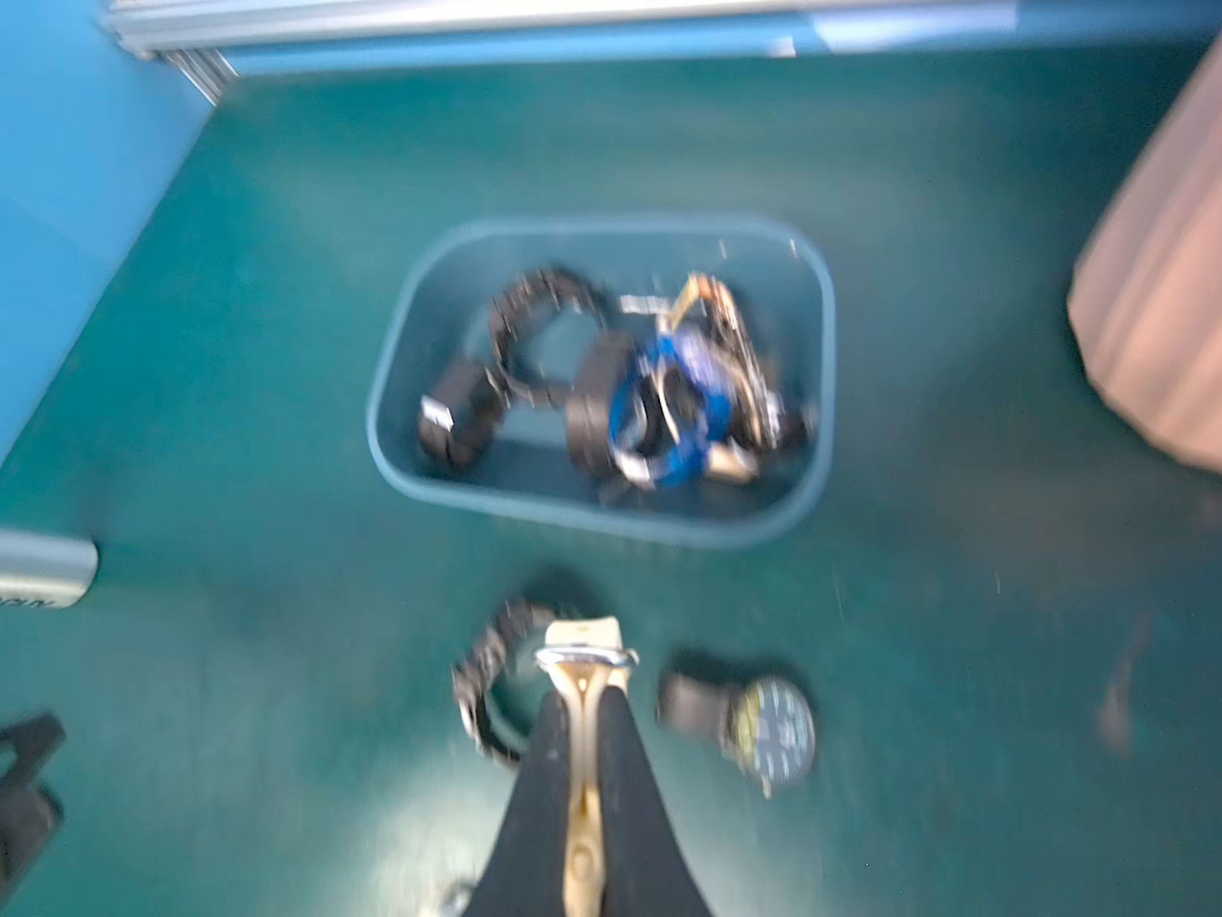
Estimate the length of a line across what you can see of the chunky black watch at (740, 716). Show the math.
Actual size ≈ 3.9 cm
Edge pixels: (719, 748), (768, 676)
Size in pixels = √((768 − 719)² + (748 − 676)²) = 87 px
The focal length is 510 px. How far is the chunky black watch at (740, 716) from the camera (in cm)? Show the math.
Distance from the camera = focal length × actual size / size in pixels = 510 × 3.9 / 87 = 22.9 cm
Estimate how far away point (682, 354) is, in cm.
26.8
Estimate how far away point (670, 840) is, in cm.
6.6
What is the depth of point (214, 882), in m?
0.29
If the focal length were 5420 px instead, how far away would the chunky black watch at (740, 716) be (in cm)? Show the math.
Distance from the camera = focal length × actual size / size in pixels = 5420 × 3.9 / 87 = 243.0 cm
